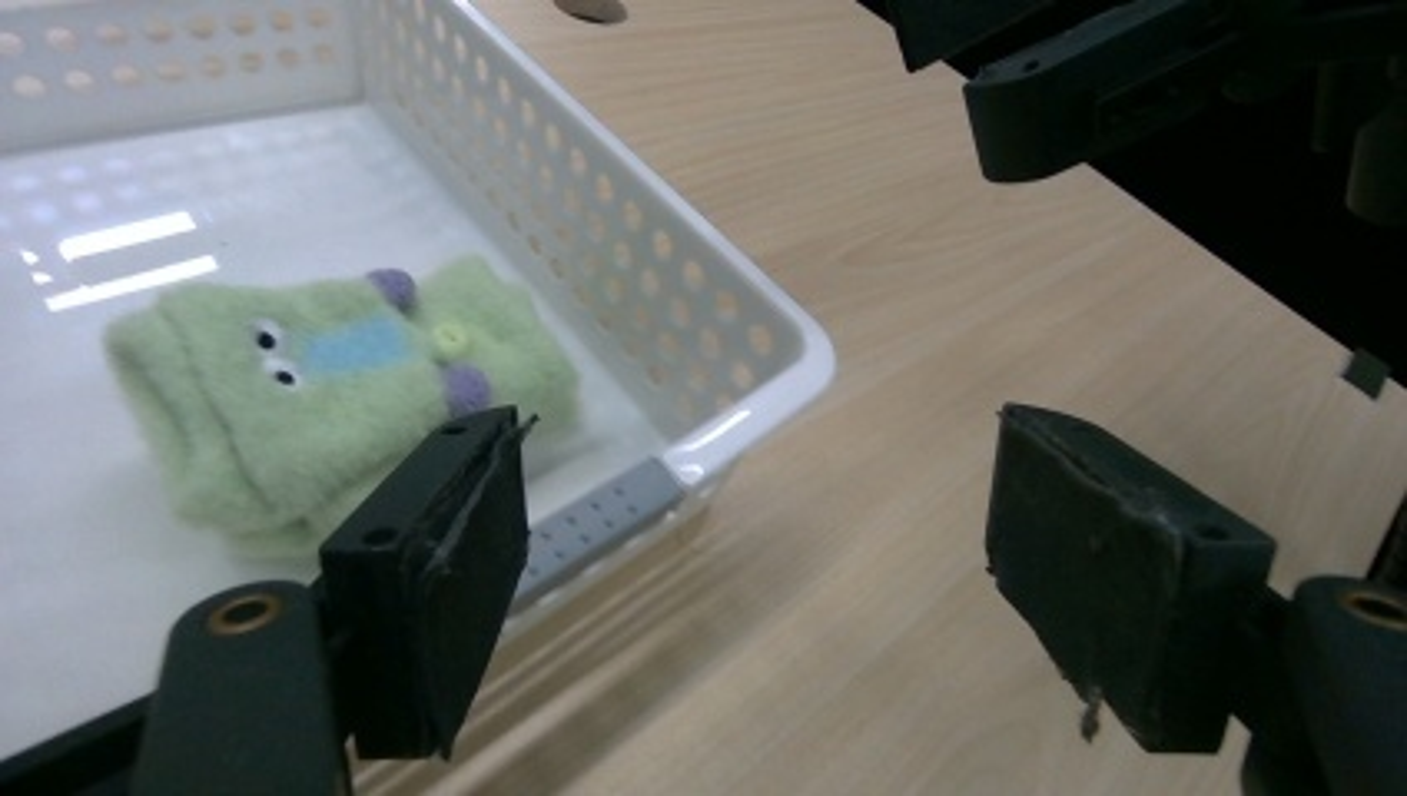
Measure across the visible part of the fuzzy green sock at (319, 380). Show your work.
True size ≈ 10.6 cm
Endpoints: (159, 460), (513, 285)
Size in pixels = √((513 - 159)² + (460 - 285)²) = 395 px
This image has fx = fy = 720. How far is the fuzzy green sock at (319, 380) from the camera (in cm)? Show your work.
Depth = focal length · true size / size in pixels = 720 · 10.6 / 395 = 19.3 cm
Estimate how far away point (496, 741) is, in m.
0.19
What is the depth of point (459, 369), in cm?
20.4
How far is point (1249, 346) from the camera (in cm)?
41.0
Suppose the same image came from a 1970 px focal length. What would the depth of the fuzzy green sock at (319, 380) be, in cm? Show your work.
Depth = focal length · true size / size in pixels = 1970 · 10.6 / 395 = 52.9 cm
